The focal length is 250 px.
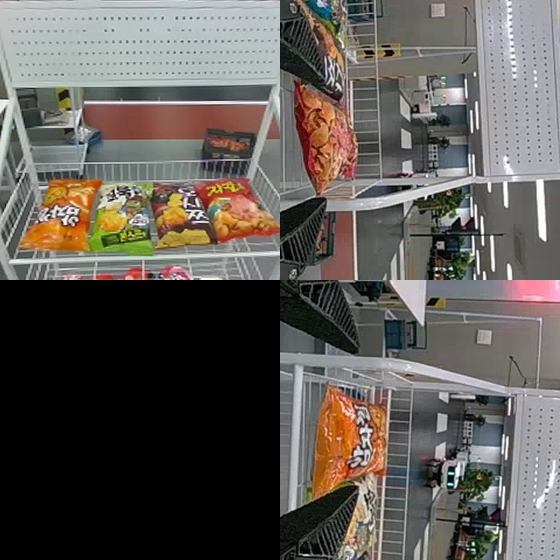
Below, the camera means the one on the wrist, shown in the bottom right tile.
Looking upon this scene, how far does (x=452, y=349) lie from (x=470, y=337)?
19.3 cm

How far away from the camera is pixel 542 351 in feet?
6.652

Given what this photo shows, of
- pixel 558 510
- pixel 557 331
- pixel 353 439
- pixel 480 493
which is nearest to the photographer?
pixel 353 439

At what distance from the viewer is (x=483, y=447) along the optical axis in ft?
32.340

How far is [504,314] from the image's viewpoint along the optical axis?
2.120 meters

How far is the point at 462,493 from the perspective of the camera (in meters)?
8.265

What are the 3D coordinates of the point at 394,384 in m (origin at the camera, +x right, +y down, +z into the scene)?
(-0.057, -0.086, 0.624)

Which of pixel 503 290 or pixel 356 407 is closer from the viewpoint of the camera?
pixel 356 407

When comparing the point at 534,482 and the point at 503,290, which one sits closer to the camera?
the point at 534,482

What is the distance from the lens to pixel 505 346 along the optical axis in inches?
82.83

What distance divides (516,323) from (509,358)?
0.309m

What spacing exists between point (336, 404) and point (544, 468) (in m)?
0.448

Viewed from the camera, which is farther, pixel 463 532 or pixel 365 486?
pixel 463 532

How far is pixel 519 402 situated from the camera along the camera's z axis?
1.797 ft

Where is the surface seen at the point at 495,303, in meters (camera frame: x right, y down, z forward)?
(0.662, -1.028, 2.145)

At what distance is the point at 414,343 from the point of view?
6.321 feet

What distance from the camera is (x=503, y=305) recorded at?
212.5 cm

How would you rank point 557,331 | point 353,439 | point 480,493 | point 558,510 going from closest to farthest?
point 353,439, point 558,510, point 557,331, point 480,493

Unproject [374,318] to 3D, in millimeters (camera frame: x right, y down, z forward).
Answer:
(-397, -905, 2319)

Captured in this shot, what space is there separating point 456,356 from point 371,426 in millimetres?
1861

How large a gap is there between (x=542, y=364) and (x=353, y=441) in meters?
2.028

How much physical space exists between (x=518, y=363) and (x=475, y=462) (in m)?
8.164

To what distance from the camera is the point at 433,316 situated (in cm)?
229.1
